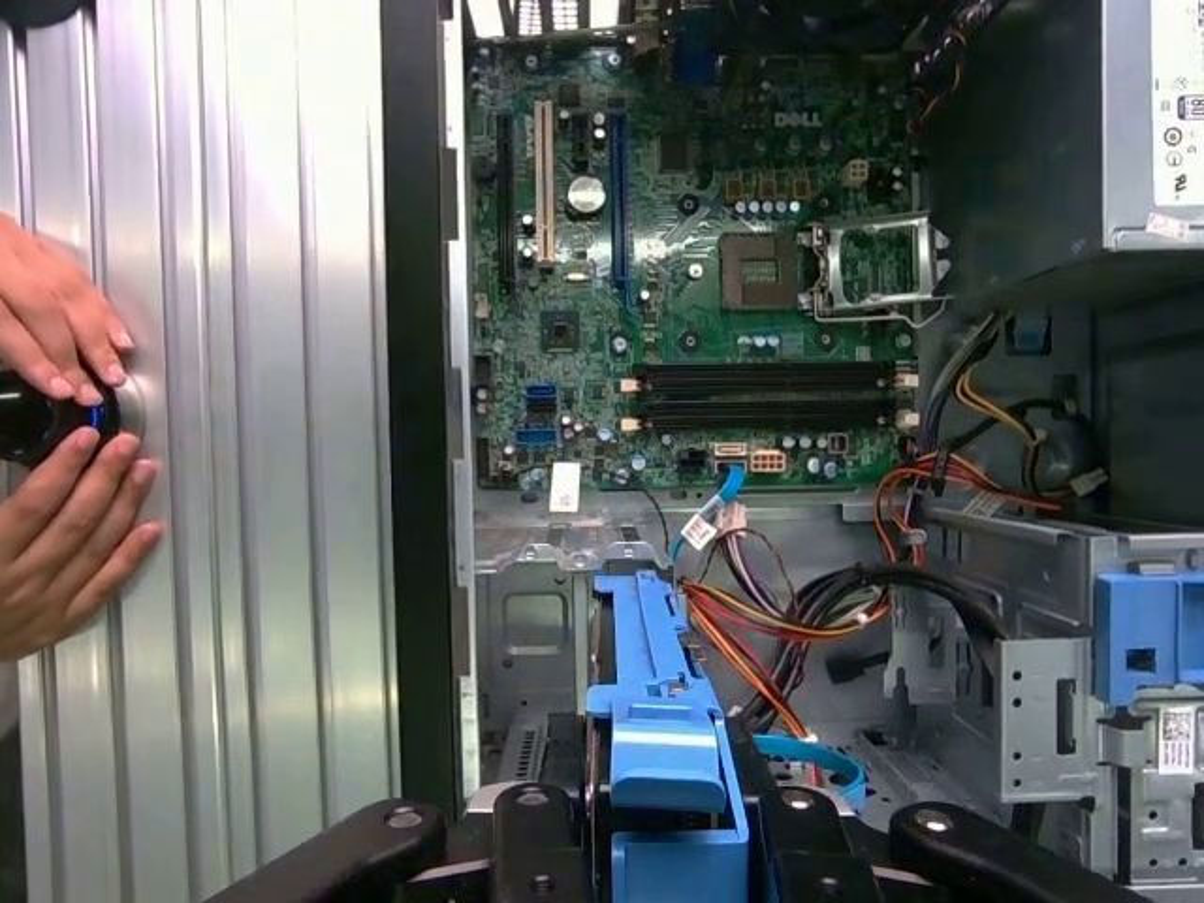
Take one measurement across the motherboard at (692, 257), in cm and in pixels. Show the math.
Physical span ≈ 21.8 cm
Opposite edges: (692, 87), (692, 484)
Apparent span = 484 − 87 = 397 px
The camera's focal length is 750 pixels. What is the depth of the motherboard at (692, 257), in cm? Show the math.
Depth = focal length × physical span / apparent span = 750 × 21.8 / 397 = 41.2 cm
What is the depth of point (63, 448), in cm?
38.1
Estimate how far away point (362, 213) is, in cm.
42.4
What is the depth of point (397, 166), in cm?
25.0
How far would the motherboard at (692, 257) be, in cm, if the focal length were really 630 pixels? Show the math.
Depth = focal length × physical span / apparent span = 630 × 21.8 / 397 = 34.6 cm
